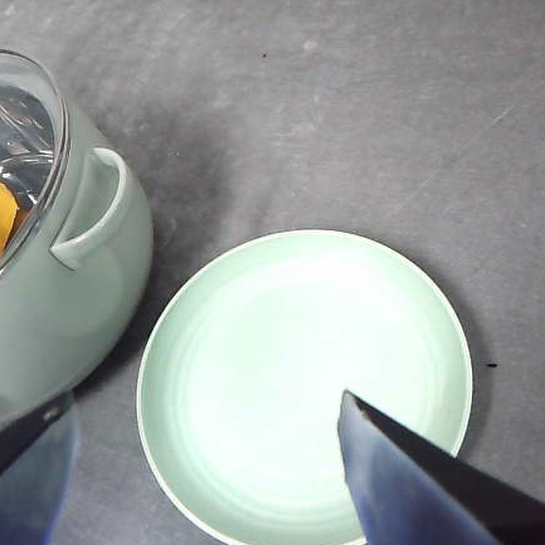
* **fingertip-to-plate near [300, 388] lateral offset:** Right by 5.7 centimetres
